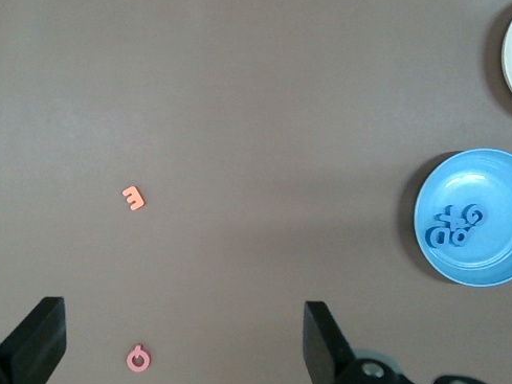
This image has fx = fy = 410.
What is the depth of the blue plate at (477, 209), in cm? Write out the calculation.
Physical size ≈ 19.9 cm
Edge pixels: (478, 150), (478, 286)
Apparent size = 286 - 150 = 136 px
Distance from the camera = focal length × physical size / apparent size = 410 × 19.9 / 136 = 60.0 cm
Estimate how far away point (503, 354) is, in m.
0.608
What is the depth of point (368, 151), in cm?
59.8
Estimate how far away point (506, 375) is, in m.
0.609
